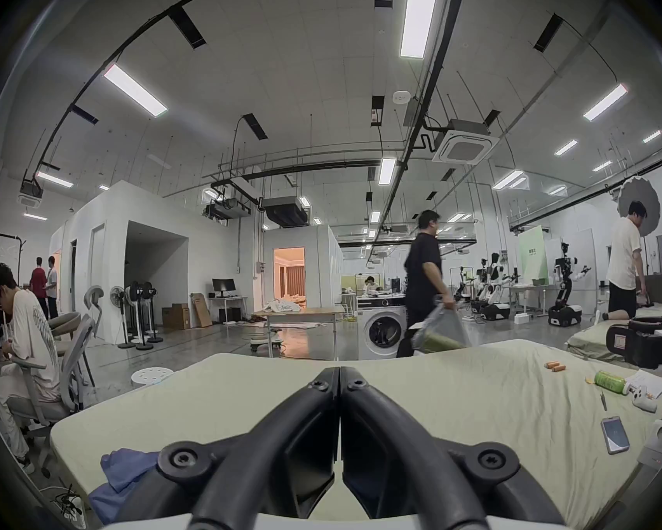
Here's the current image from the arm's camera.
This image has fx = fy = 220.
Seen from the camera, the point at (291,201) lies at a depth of 616 centimetres.
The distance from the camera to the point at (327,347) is 348 centimetres.
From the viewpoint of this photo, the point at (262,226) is 768 centimetres away.
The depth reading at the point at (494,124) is 436 centimetres.
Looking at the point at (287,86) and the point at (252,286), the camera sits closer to the point at (287,86).
